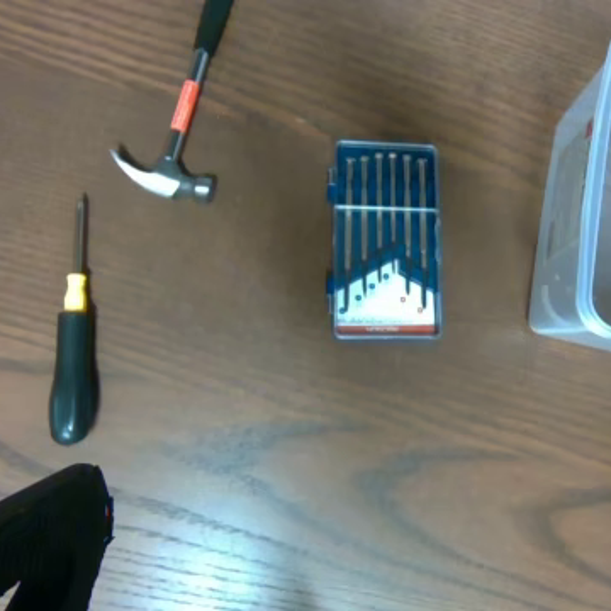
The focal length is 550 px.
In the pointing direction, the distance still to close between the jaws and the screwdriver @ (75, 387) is 191 millimeters.
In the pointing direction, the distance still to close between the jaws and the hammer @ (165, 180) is 277 millimeters.
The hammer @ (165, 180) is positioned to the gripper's left.
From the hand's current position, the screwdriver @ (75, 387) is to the left.
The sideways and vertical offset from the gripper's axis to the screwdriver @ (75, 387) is 174 millimeters to the left and 109 millimeters down.
